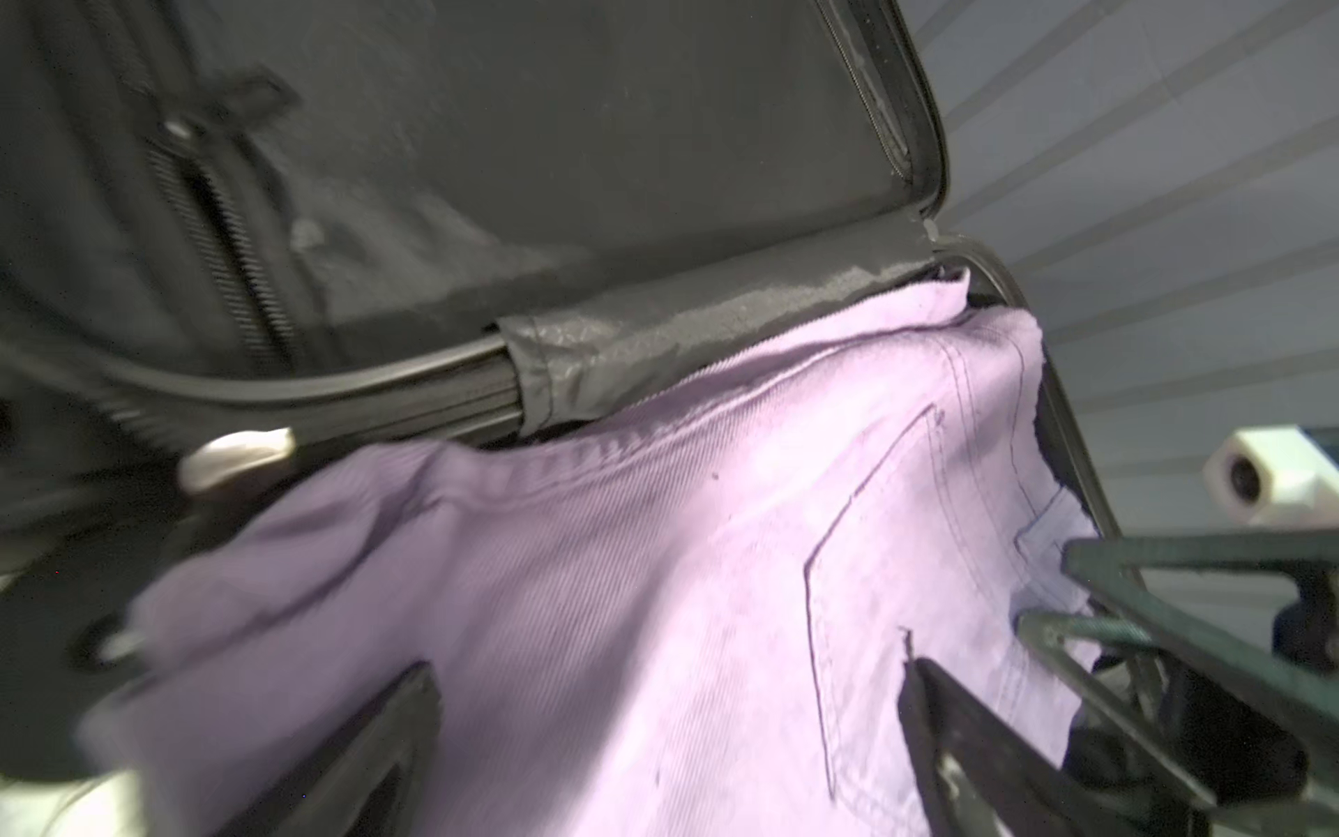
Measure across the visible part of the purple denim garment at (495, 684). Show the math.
Physical span ~ 37.3 cm
Edges: (145, 789), (1081, 511)
Span in pixels = sqrt((1081 - 145)**2 + (789 - 511)**2) = 976 px
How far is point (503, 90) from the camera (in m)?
0.15
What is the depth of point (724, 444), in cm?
14.3
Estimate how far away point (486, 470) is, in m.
0.11
